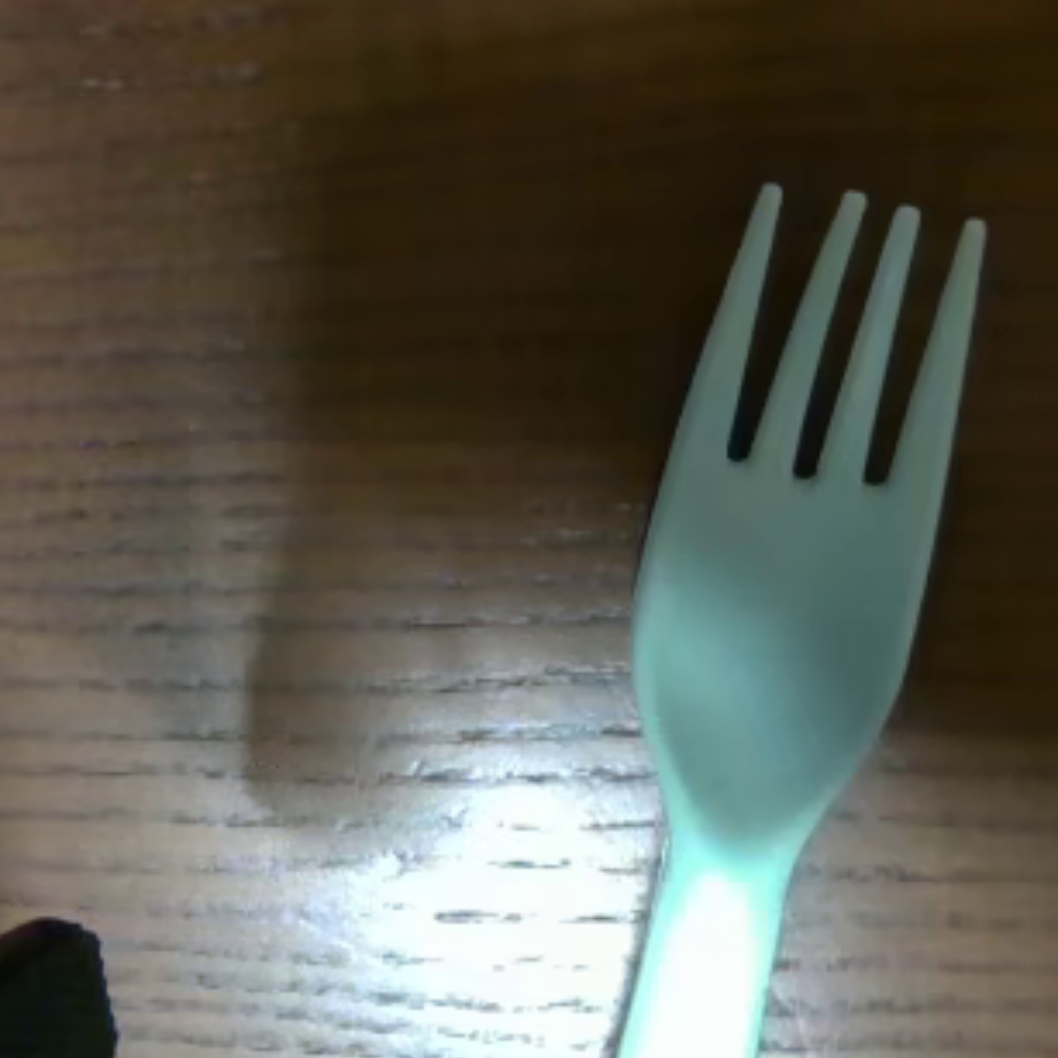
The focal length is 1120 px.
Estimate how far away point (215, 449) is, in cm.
10.9
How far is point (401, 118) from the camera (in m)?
0.099
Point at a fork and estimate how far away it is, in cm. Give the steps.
Pixel: (787, 556)
Edge pixels: (640, 701), (866, 748)
Size in the image = sqrt((866 - 640)^2 + (748 - 701)^2) = 231 px
Physical size: about 2.2 cm
Depth = focal length * physical size / size in the image = 1120 * 2.2 / 231 = 10.7 cm
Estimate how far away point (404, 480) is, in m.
0.108
